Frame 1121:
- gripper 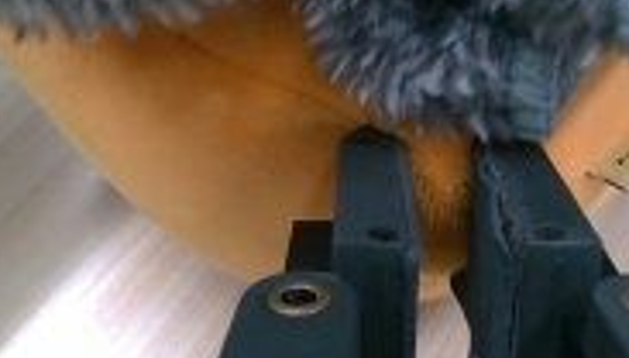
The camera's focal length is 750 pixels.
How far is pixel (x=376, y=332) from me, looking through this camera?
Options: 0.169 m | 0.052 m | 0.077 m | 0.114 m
0.077 m
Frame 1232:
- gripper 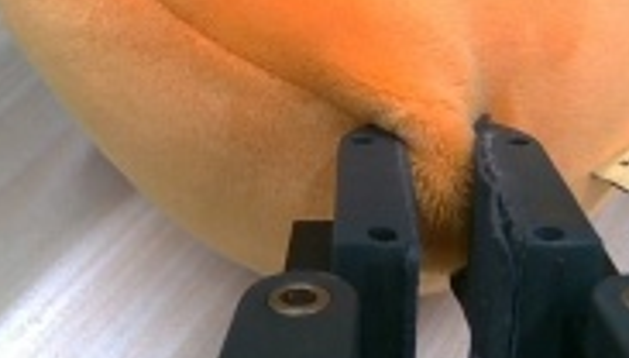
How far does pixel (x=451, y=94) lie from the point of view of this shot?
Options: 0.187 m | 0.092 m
0.092 m
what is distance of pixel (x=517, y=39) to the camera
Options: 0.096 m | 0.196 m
0.096 m
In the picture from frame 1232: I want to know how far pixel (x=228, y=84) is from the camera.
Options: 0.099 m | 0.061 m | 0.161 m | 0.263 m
0.099 m
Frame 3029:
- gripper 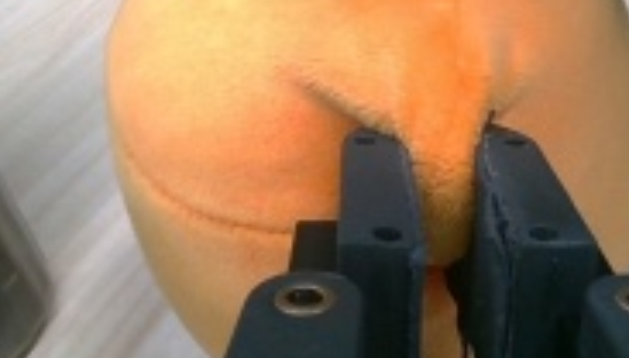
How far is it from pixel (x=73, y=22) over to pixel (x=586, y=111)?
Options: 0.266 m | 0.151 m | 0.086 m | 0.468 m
0.266 m
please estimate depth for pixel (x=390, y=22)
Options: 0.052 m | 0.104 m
0.104 m
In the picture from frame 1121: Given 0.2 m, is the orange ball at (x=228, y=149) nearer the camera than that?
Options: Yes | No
Yes
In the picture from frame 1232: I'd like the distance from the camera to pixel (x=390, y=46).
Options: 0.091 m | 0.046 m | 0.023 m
0.091 m
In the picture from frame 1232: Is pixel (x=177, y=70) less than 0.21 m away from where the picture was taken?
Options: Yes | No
Yes
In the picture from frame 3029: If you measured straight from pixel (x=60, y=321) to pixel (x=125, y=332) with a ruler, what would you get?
0.022 m
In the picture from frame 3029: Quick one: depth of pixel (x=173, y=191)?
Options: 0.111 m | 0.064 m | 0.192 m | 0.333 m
0.111 m
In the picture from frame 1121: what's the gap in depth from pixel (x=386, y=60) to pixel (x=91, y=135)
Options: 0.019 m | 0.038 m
0.038 m
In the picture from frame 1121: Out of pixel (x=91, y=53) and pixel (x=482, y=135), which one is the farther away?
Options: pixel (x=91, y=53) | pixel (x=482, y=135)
pixel (x=91, y=53)
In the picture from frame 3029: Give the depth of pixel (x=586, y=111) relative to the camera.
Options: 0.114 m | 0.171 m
0.114 m
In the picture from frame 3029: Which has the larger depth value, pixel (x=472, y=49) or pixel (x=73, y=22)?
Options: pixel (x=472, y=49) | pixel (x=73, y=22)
pixel (x=73, y=22)
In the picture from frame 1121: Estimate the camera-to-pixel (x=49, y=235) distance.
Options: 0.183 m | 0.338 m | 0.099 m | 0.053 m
0.183 m
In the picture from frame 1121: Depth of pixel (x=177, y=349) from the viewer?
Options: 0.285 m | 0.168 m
0.168 m
